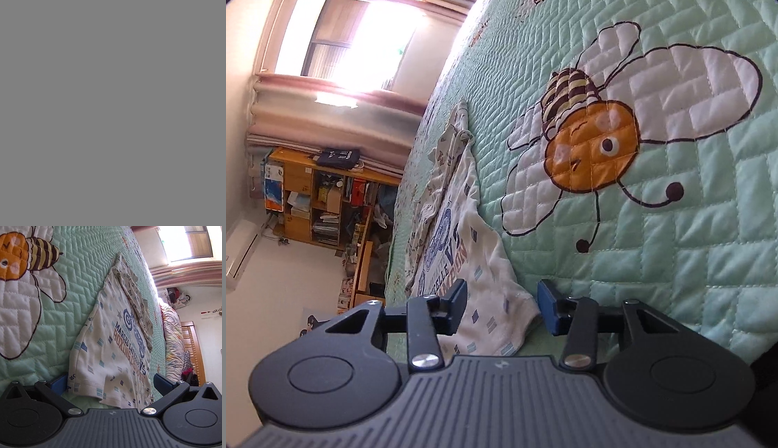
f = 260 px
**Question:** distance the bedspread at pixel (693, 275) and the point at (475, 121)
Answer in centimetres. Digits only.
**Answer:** 37.3

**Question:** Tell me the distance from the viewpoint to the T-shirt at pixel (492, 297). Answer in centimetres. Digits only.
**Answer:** 19.6

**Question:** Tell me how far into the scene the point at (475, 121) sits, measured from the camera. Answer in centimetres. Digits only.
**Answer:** 38.2

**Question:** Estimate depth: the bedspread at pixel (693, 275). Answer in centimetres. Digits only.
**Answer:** 7.5

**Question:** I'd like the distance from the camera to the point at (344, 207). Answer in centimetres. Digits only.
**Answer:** 228.6

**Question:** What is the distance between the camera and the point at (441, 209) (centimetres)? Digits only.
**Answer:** 42.0

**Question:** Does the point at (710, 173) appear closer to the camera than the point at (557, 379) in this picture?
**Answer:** No.

